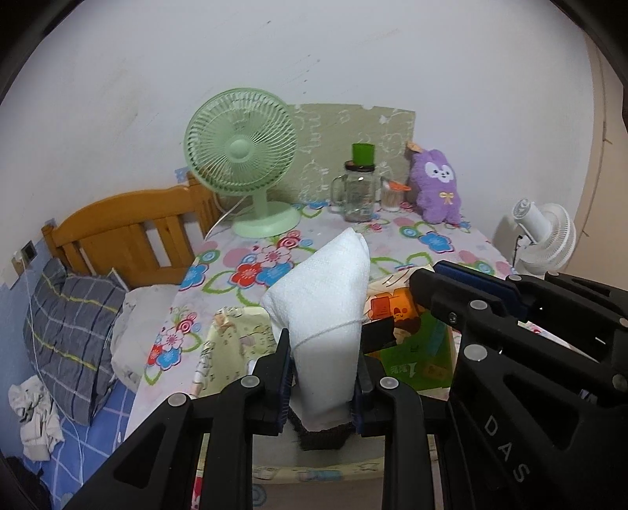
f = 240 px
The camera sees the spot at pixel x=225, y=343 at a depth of 0.223m.
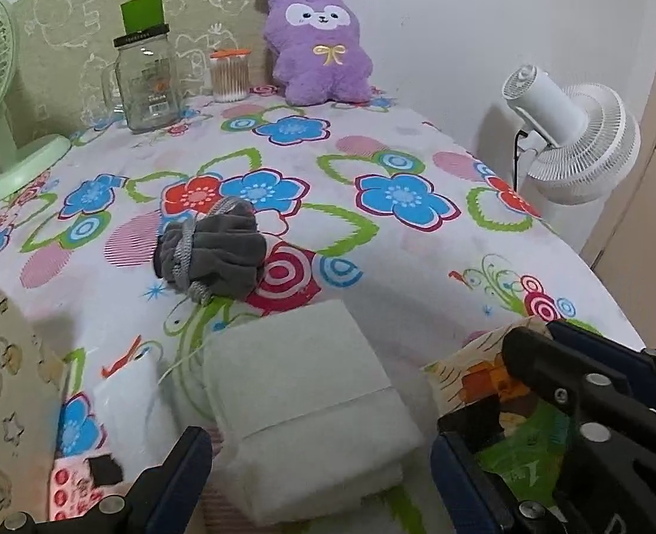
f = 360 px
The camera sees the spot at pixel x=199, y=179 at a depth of 0.306m.
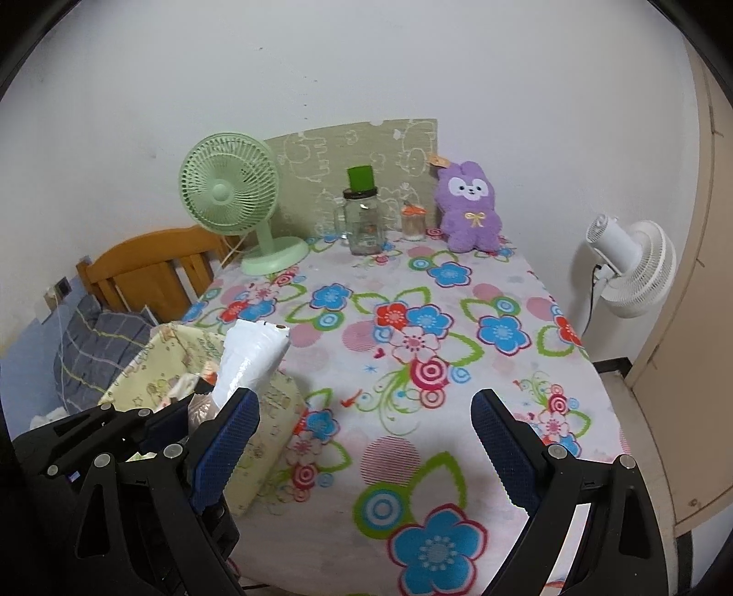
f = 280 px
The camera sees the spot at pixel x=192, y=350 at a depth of 0.323m.
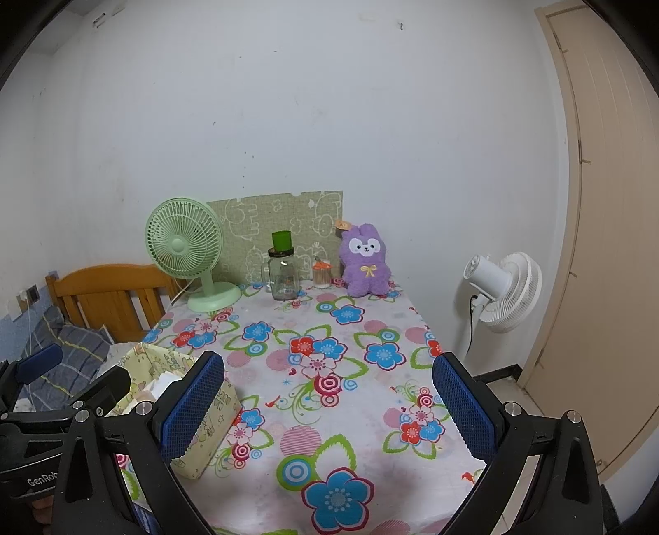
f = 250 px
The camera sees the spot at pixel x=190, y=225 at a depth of 0.534m.
